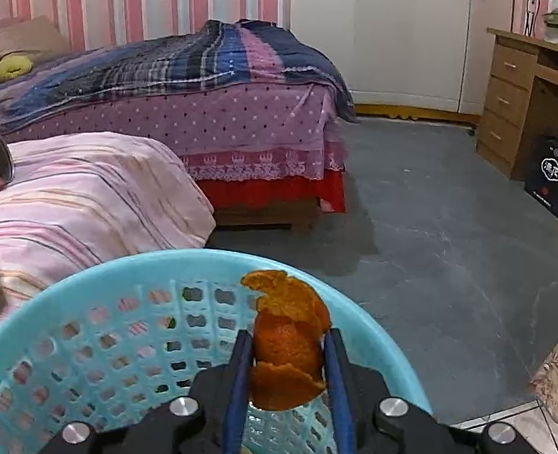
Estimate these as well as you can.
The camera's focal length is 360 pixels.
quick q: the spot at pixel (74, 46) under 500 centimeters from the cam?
yes
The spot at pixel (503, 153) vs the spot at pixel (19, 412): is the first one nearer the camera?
no
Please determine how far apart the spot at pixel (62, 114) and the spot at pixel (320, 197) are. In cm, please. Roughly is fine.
approx. 74 centimeters
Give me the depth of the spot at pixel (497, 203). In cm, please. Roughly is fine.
approx. 131 centimeters
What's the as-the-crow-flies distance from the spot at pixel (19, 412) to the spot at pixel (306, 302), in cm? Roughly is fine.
approx. 19 centimeters
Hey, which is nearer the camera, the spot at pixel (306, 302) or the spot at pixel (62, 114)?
the spot at pixel (306, 302)
